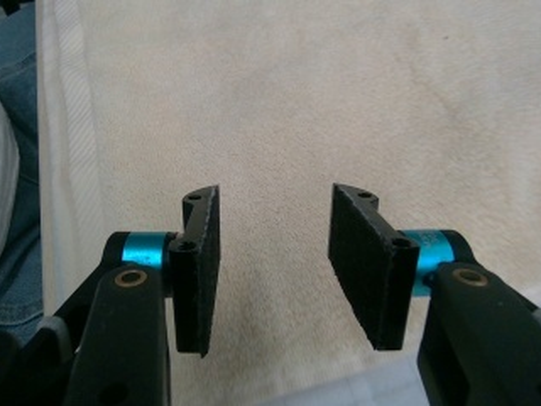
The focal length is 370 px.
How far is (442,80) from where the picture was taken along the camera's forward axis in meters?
0.21

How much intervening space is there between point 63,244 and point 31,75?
198 mm

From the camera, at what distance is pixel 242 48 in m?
0.21

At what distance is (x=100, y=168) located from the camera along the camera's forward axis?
16.3 centimetres

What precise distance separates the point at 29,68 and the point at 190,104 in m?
0.18

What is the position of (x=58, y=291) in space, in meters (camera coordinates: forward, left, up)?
(0.140, 0.085, -0.036)

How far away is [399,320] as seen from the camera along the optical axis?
77mm

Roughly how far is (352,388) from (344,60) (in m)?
0.17

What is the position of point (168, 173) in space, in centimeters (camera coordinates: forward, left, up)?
(16.5, 4.7, 1.4)

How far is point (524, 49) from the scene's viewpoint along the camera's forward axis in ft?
0.74

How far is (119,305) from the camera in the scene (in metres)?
0.06

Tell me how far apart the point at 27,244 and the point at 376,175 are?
218 millimetres

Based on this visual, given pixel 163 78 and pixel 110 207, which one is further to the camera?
pixel 163 78

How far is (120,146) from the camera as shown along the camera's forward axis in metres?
0.17

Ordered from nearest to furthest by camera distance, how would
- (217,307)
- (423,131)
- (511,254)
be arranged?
(217,307) < (511,254) < (423,131)

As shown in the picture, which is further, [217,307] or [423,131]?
[423,131]

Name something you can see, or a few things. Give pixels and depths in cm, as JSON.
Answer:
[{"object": "towel", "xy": [387, 102], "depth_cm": 19.7}]

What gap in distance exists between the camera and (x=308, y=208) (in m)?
0.16
